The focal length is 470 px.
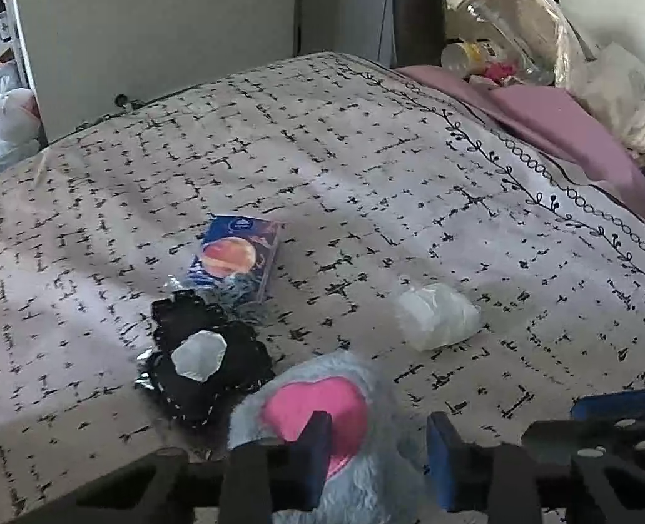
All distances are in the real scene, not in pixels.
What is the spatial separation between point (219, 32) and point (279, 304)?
1.384 meters

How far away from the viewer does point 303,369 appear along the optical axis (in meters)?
0.186

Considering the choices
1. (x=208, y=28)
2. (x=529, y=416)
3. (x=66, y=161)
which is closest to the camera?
(x=529, y=416)

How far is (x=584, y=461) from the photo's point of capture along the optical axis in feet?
0.262

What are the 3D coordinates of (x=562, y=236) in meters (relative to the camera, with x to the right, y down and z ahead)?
(0.193, -0.025, 0.344)

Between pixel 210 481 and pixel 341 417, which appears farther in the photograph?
pixel 341 417

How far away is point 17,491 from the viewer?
0.671ft

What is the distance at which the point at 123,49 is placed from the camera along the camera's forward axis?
48.91 inches

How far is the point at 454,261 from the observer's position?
0.345 metres

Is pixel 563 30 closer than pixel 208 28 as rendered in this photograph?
Yes

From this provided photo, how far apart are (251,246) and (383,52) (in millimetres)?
1137

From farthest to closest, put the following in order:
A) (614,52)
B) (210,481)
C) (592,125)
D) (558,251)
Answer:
1. (614,52)
2. (592,125)
3. (558,251)
4. (210,481)

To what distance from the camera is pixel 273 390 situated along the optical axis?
18.4 centimetres

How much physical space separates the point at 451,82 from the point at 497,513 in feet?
1.906

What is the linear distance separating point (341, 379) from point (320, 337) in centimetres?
12.0

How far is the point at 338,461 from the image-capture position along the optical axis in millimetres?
153

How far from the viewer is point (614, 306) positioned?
0.295m

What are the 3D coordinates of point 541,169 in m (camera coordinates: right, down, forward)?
(0.206, -0.093, 0.408)

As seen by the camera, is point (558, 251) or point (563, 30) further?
point (563, 30)

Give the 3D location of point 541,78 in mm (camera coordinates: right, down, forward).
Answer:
(310, -280, 596)

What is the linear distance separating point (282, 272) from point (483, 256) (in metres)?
0.153

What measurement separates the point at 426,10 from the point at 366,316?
55.6 centimetres

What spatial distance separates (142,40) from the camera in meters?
1.261
